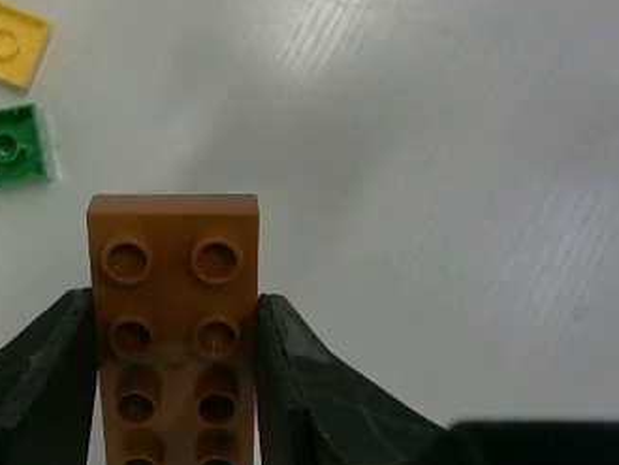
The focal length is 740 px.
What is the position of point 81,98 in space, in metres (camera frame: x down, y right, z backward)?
(-0.060, -0.102, -0.318)

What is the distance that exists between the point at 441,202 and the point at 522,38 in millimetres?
85

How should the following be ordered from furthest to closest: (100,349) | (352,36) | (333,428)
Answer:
(352,36)
(100,349)
(333,428)

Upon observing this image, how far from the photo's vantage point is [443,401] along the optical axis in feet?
1.148

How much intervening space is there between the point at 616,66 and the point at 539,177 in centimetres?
6.4

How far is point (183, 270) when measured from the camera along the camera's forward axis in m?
0.135

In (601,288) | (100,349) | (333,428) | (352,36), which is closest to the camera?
(333,428)

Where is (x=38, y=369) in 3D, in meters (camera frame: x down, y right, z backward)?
(0.019, -0.038, -0.099)

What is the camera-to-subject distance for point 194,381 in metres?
0.143

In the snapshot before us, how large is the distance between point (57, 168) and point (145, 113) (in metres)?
0.047

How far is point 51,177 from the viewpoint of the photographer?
31.5 cm

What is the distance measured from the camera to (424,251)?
34.7 centimetres

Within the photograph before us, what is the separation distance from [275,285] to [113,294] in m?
0.203

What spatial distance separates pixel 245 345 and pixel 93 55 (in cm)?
22.1

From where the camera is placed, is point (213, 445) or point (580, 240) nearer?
point (213, 445)

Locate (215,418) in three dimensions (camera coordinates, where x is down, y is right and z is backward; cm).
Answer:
(3.7, -1.9, -14.5)

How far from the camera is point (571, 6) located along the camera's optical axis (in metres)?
0.359

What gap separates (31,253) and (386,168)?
6.51 inches

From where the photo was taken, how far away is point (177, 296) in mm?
136

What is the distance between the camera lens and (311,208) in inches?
13.30

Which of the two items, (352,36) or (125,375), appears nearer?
(125,375)

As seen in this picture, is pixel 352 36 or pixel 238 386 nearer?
pixel 238 386

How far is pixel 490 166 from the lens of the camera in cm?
35.3
